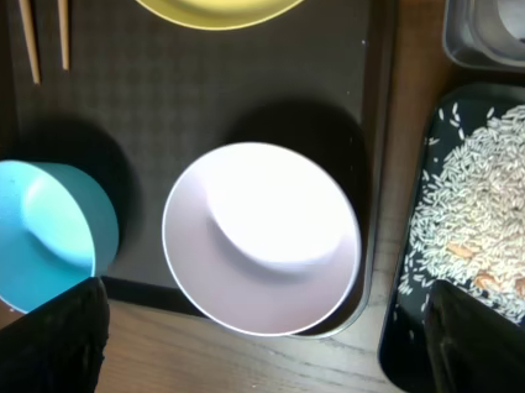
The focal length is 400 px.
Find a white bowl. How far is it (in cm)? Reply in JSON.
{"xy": [261, 237], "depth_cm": 28.1}
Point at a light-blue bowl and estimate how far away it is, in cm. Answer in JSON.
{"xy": [38, 219], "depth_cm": 33.9}
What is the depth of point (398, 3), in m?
0.235
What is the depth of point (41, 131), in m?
0.322
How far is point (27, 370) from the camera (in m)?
0.065
